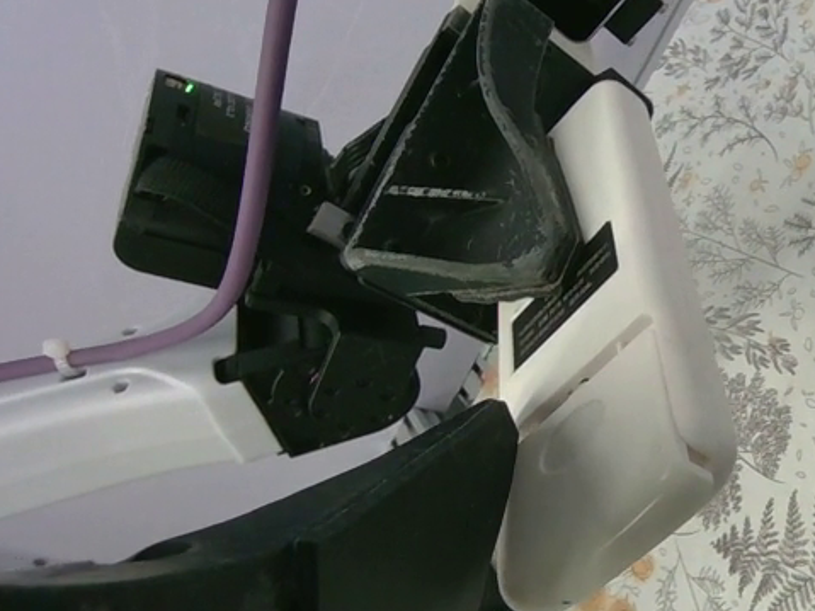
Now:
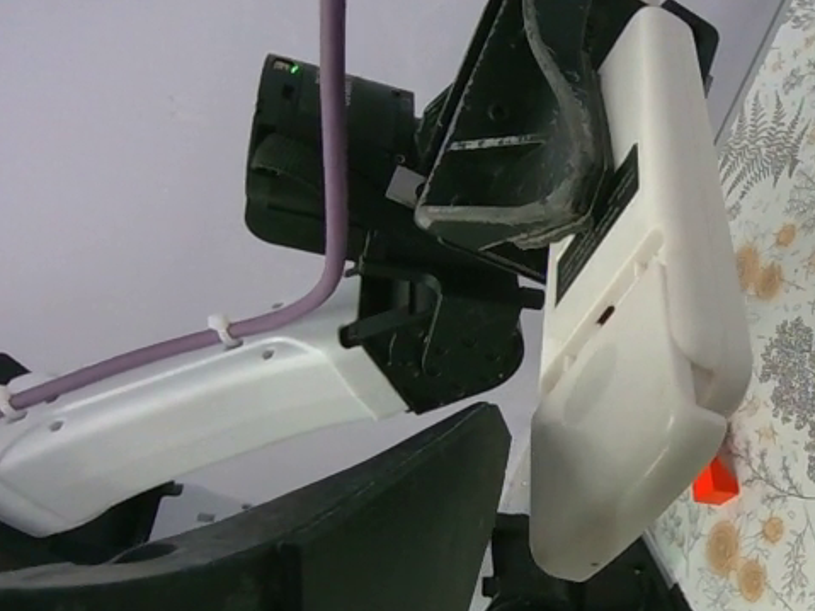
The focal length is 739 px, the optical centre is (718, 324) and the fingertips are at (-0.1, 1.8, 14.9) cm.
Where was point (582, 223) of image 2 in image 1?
[549, 290]
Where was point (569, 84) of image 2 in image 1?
[530, 148]
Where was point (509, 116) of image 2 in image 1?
[451, 165]
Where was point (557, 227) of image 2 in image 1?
[515, 288]
